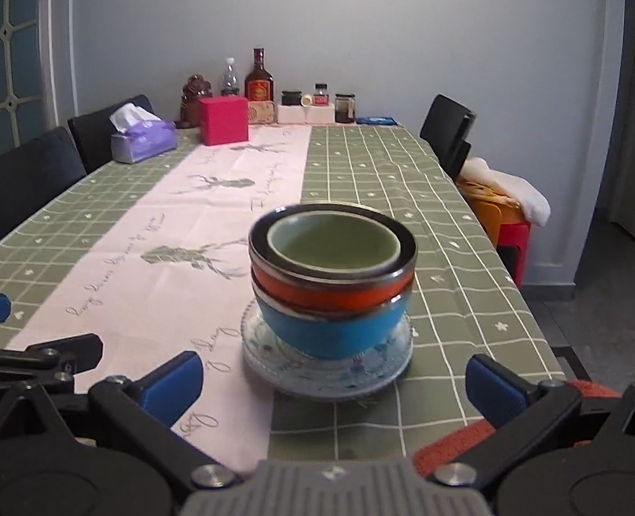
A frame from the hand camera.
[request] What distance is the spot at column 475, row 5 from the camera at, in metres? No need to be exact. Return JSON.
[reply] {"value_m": 1.16}
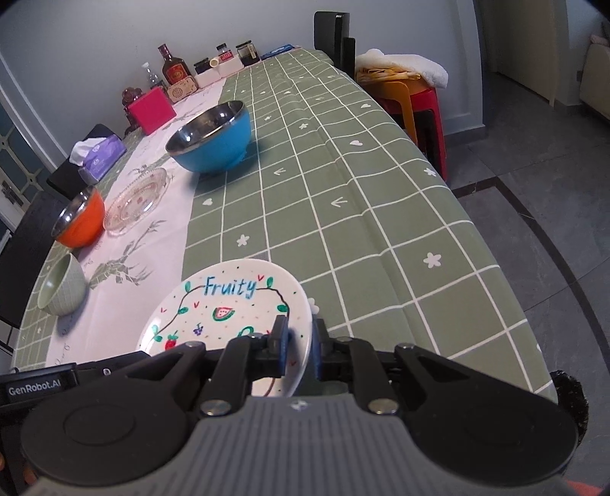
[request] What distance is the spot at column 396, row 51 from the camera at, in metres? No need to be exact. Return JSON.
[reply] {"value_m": 0.98}
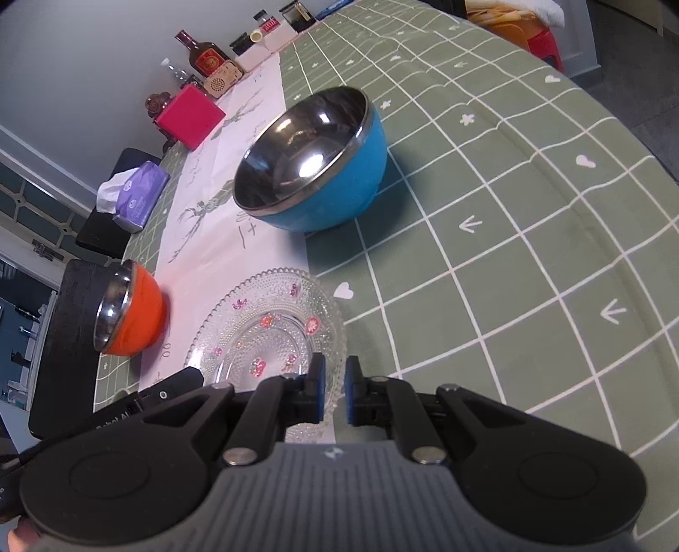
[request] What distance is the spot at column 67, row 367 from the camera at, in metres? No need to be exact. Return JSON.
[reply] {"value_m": 0.45}
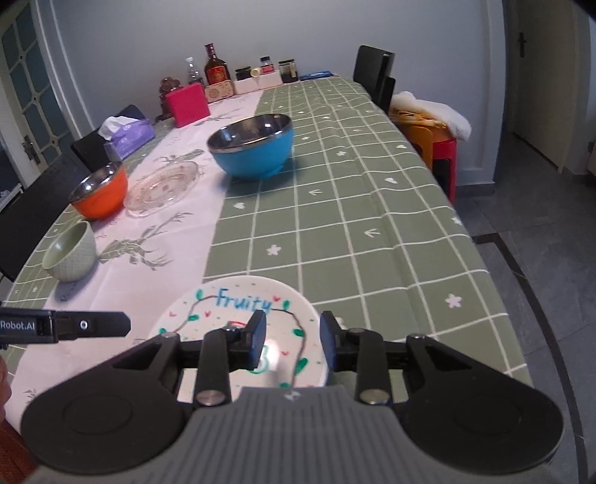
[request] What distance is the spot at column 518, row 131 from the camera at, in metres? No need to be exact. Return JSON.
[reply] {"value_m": 1.85}
